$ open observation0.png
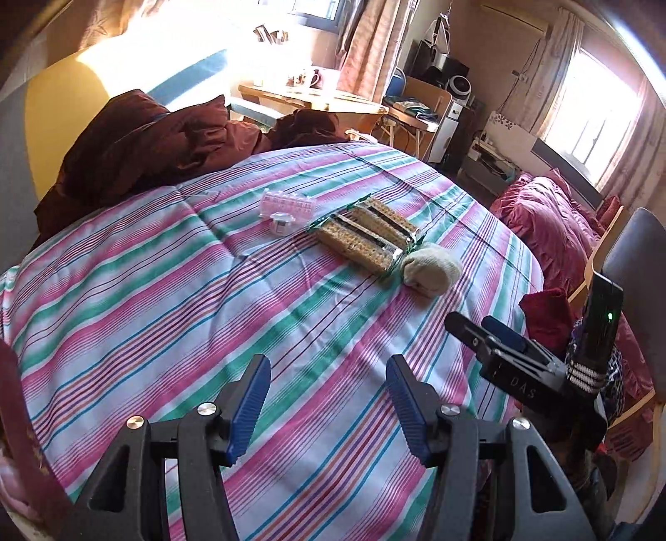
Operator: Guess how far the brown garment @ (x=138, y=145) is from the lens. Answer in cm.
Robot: 21.6
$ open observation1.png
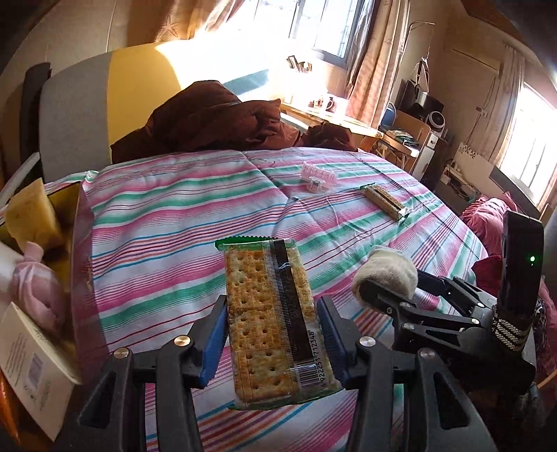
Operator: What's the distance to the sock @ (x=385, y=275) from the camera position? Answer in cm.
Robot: 16.0
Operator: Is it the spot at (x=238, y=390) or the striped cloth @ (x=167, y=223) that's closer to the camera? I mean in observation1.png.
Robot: spot at (x=238, y=390)
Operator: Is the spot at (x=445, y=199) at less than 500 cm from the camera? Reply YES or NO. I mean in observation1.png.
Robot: YES
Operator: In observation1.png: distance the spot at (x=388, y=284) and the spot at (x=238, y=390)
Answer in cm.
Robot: 13.9
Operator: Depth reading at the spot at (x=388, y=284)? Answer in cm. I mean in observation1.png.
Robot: 15.7
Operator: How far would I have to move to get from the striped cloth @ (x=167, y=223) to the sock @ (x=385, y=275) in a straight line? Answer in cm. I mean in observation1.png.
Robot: 23.5
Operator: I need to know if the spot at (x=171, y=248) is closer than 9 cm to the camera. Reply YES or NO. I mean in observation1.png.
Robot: NO
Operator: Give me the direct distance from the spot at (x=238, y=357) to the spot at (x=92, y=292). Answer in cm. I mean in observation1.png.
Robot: 15.9
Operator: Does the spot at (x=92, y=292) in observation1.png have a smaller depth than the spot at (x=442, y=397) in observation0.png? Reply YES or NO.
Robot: YES
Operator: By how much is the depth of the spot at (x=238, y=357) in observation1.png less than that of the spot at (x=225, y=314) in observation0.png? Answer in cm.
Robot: 12.2
